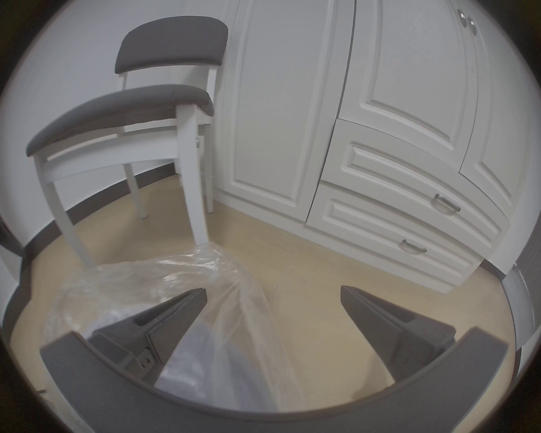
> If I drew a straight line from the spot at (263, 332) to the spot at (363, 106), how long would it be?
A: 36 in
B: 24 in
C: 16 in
B
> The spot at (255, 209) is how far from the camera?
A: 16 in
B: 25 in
B
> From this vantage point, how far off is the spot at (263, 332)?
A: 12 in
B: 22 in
A
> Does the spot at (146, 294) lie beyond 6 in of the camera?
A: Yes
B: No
A
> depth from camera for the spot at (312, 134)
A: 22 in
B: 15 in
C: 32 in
B
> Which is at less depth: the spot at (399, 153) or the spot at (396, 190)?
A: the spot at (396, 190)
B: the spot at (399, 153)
B
